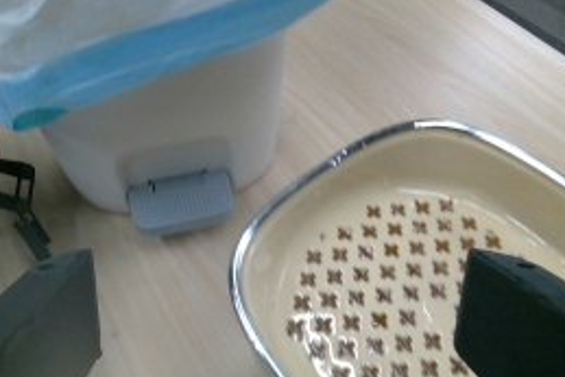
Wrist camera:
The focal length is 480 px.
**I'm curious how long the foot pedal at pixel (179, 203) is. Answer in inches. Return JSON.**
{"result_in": 2.6}

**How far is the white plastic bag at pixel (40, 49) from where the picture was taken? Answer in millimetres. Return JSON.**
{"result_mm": 179}

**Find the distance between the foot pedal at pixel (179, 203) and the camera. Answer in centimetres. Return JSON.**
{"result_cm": 31.3}

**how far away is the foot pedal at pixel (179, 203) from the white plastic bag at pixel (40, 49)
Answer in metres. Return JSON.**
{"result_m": 0.147}

